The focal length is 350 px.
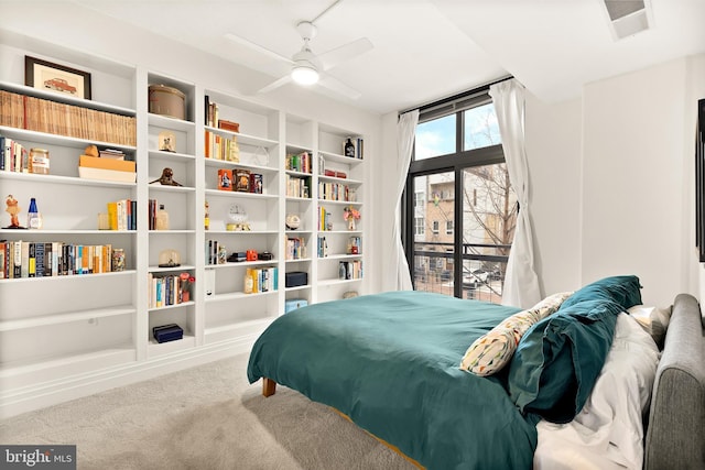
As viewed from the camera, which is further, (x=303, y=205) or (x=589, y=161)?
(x=303, y=205)

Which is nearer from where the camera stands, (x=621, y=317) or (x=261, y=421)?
(x=621, y=317)

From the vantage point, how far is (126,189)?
9.89 feet

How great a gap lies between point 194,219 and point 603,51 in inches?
138

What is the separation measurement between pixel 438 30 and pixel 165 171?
2.60m

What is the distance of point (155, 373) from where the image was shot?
2963mm

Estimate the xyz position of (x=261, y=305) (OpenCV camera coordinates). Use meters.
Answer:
(-1.03, 0.80, 4.03)

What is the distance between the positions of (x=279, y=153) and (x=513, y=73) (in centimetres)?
234

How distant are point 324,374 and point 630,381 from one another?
132cm

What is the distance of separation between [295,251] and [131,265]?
1.62 meters

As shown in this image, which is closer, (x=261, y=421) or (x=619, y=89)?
(x=261, y=421)

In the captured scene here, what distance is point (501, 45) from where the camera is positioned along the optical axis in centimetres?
237

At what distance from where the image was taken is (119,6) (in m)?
2.64

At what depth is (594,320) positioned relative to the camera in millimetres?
1358

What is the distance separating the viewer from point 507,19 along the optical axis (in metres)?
2.10

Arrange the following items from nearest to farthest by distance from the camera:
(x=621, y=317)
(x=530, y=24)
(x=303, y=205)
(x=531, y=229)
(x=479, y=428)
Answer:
(x=479, y=428) < (x=621, y=317) < (x=530, y=24) < (x=531, y=229) < (x=303, y=205)

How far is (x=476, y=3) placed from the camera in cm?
200

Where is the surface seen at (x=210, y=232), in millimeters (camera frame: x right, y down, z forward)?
(-1327, -21, 3320)

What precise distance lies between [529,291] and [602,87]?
1882mm

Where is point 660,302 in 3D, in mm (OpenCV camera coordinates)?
(2362, 516, 2717)

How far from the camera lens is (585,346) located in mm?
1242

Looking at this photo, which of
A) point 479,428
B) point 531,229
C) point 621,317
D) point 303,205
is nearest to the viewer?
point 479,428

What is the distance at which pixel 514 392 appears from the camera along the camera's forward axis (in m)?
1.34
